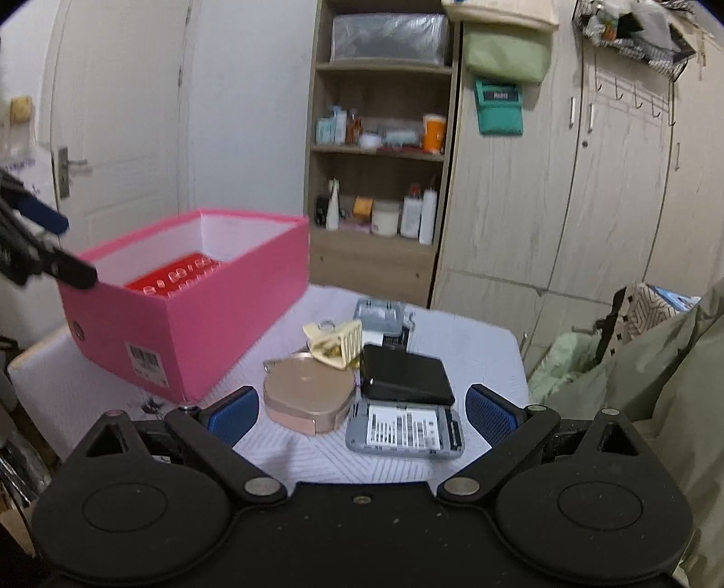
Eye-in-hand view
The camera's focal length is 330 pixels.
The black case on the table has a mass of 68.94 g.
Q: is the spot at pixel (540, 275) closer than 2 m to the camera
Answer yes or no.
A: Yes.
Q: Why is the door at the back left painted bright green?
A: The door isn't green; it is white.
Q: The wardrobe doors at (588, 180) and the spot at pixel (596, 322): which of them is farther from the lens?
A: spot at pixel (596, 322)
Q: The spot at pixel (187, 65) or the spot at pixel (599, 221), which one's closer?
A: spot at pixel (599, 221)
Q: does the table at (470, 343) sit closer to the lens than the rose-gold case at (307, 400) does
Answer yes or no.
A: No.
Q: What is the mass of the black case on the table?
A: The black case has a mass of 68.94 g.
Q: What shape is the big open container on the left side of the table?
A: It is a rectangular box with an open top.
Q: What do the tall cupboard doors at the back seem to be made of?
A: Pale wood or wood-effect board
